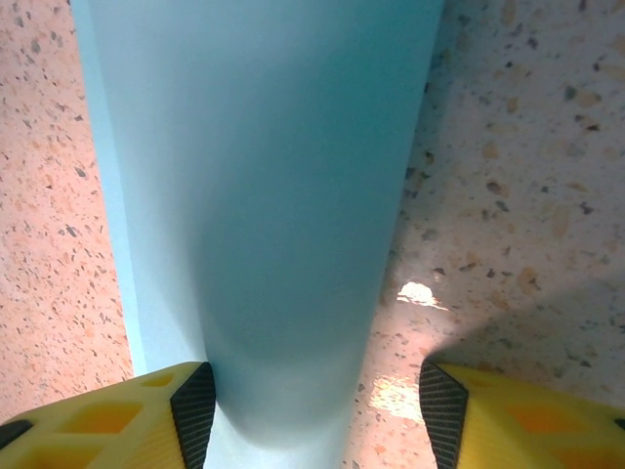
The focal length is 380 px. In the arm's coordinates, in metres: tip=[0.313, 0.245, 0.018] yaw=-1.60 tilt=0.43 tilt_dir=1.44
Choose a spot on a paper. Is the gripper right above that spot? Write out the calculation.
Paper: pixel (272, 176)
Going straight down, the gripper lands at: (332, 358)
Gap right in the picture ≈ -0.014 m
Gap up in the picture ≈ 0.048 m
Picture right, in the arm's axes = (cos(yaw), sin(yaw)) = (cos(-1.60), sin(-1.60)) = (-0.029, -1.000)
Picture up, in the arm's axes = (-sin(yaw), cos(yaw)) = (1.000, -0.029)
Move = gap right × picture right + gap up × picture up = -0.014 × (-0.029, -1.000) + 0.048 × (1.000, -0.029) = (0.048, 0.013) m
Goal = tip + move = (0.313, 0.245) + (0.048, 0.013) = (0.361, 0.258) m
Distance to move = √(0.048² + 0.013²) = 0.050 m
Lined up (within 0.02 m)? 0.050 ≥ 0.02, so no
